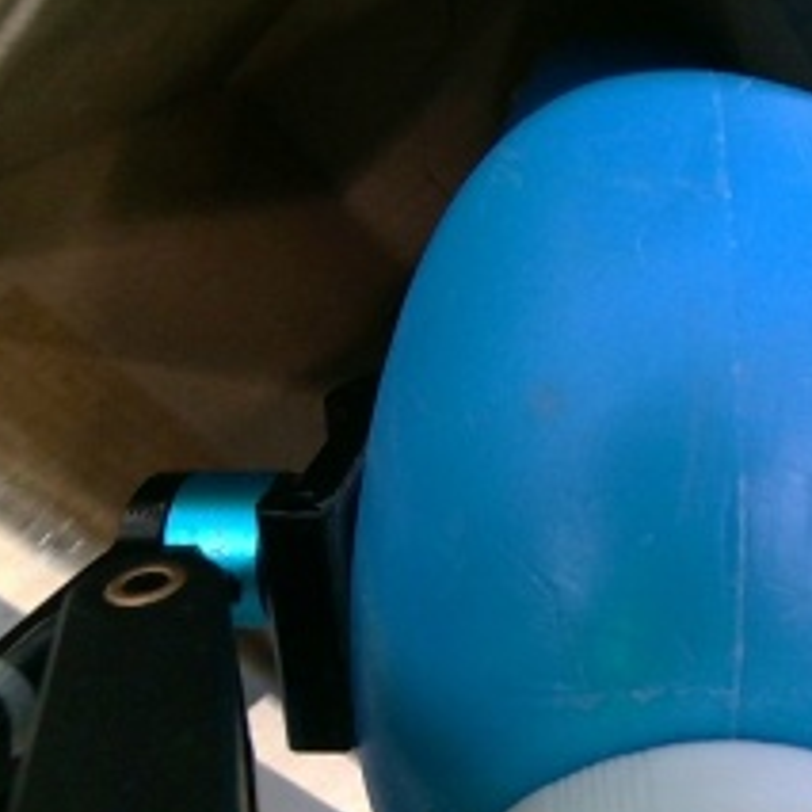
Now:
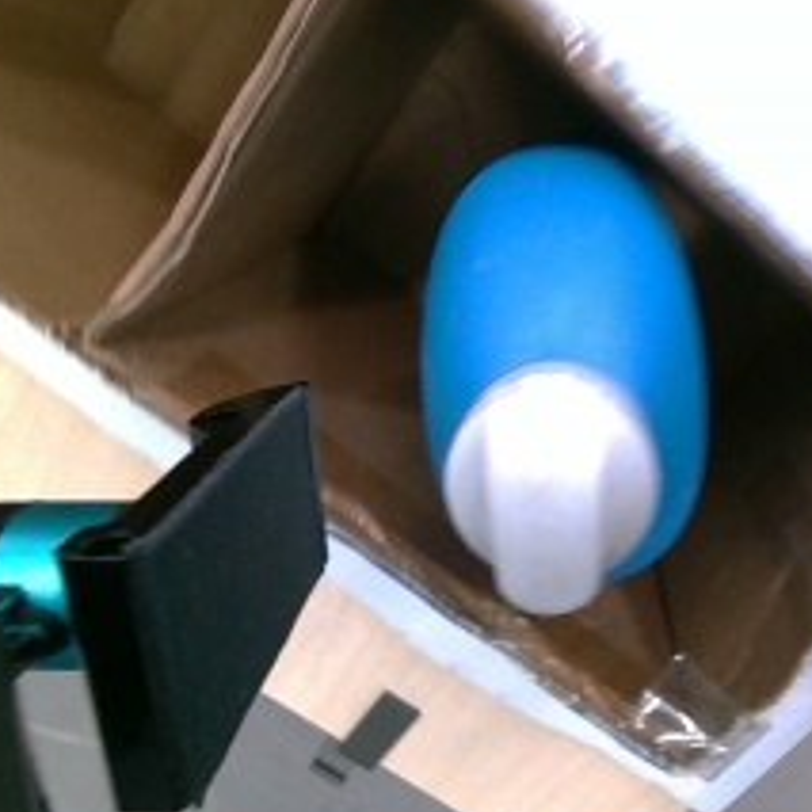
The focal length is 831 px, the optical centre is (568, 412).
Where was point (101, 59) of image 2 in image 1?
out of view
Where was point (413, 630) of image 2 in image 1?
hidden
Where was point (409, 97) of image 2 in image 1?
out of view
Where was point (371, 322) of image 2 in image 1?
[288, 234]
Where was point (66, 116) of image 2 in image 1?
out of view
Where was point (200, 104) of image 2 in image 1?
out of view
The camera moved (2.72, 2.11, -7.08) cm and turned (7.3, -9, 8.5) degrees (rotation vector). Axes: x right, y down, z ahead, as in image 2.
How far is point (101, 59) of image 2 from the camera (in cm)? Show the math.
In image 1: out of view, so can't triangulate
Depth by eye ≈ 29.0 cm
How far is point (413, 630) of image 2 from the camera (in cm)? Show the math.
In image 1: hidden, so can't triangulate
Depth by eye ≈ 37.5 cm
